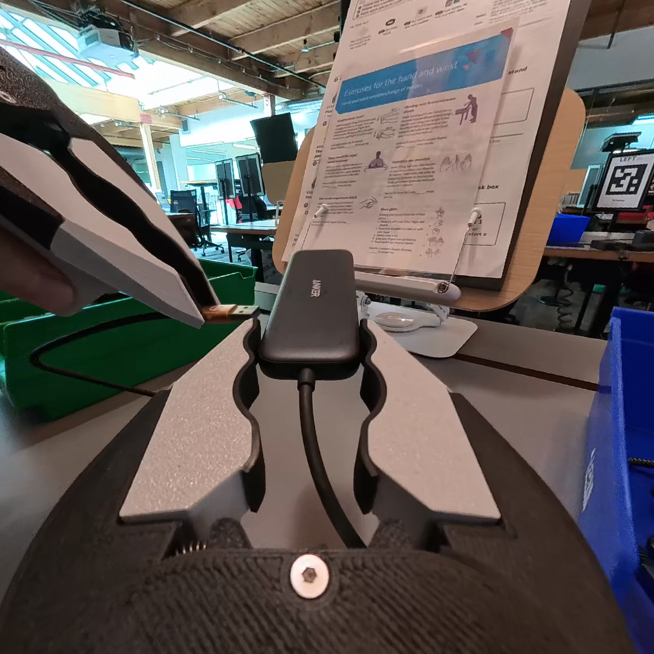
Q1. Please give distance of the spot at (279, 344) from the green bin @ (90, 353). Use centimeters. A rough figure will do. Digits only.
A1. 27

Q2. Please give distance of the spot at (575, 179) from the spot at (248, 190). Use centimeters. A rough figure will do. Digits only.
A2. 290

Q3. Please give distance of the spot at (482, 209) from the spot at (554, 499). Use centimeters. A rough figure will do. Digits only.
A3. 36

